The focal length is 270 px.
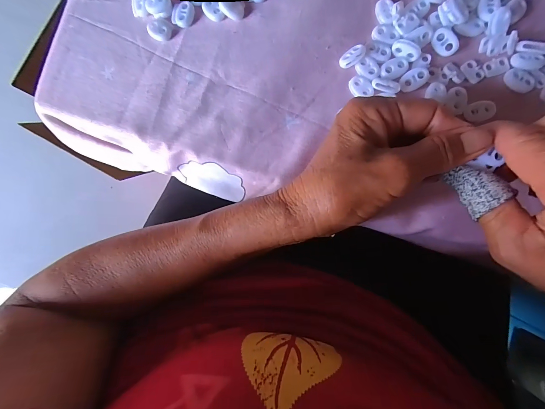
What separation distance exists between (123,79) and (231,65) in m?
0.10

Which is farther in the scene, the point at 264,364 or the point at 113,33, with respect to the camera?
the point at 113,33

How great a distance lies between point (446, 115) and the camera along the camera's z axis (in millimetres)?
167

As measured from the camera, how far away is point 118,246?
0.640 feet

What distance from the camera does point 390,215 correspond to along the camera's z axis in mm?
221

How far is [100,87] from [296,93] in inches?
6.93

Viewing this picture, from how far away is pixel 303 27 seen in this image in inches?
9.19

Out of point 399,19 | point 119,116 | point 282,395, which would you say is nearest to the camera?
point 282,395

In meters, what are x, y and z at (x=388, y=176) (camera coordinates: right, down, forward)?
(0.063, -0.015, 0.149)

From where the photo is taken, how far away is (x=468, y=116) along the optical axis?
217 millimetres

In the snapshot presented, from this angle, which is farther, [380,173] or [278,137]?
[278,137]

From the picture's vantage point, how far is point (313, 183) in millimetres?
159

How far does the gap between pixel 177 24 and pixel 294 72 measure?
113mm

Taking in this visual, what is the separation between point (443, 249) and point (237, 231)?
18.9 centimetres

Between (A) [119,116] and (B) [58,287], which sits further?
(A) [119,116]

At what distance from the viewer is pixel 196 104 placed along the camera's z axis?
0.24 metres

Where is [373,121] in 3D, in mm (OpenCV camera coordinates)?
(60, -49, 163)

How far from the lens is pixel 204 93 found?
240mm

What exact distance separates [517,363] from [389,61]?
0.65m

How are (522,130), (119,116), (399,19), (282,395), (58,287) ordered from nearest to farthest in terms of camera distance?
(282,395) < (522,130) < (58,287) < (399,19) < (119,116)

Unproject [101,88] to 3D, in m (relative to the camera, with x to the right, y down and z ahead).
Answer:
(-0.155, -0.105, 0.248)

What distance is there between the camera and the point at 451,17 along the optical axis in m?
0.21
